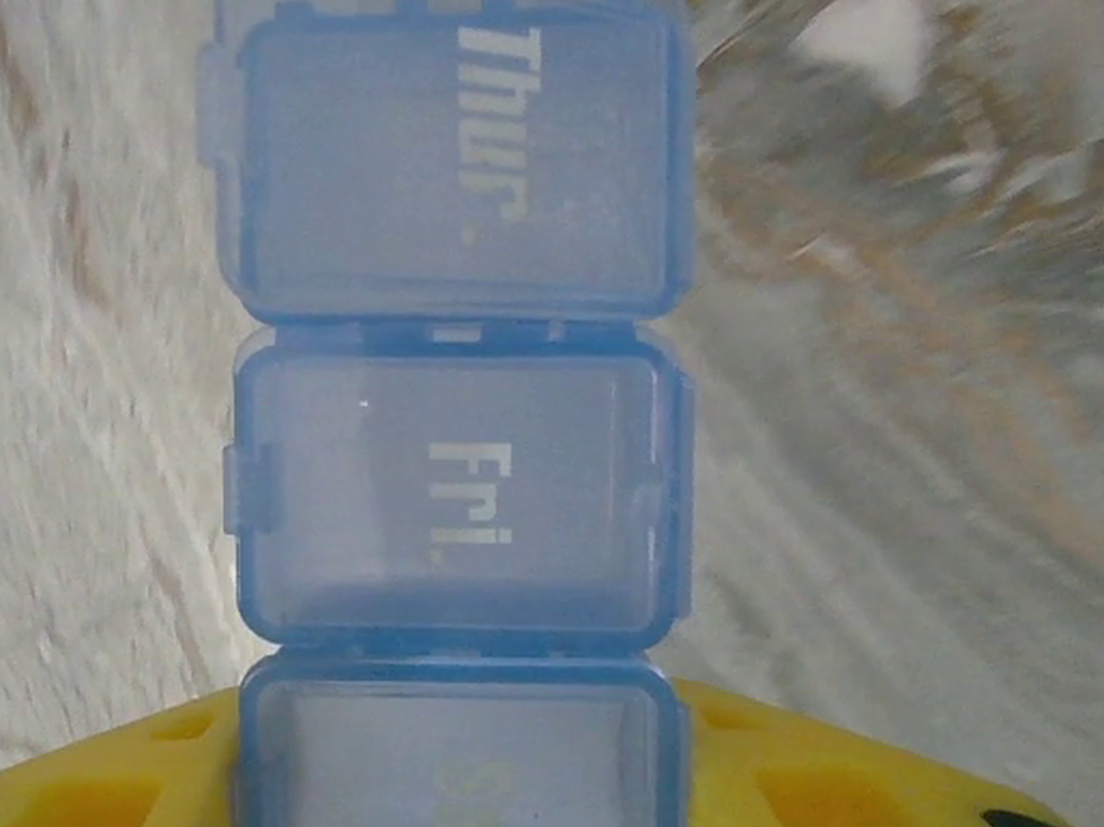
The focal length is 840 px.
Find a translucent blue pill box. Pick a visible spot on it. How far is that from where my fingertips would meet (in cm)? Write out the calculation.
Where the fingertips would meet: pixel (459, 724), depth ≈ 9.3 cm
Translucent blue pill box: pixel (426, 791), depth ≈ 7.2 cm
Ahead = object depth − fingertip depth = 7.2 − 9.3 = -2.1 cm
Right of the fingertips ≈ -0.3 cm
Down from the fingertips ≈ -0.2 cm
Total distance = √(ahead² + right² + down²) = √((-2.1)² + (-0.3)² + (-0.2)²) = 2.1 cm
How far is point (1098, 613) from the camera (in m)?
0.119
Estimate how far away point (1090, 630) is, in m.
0.119
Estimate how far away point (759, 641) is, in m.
0.135
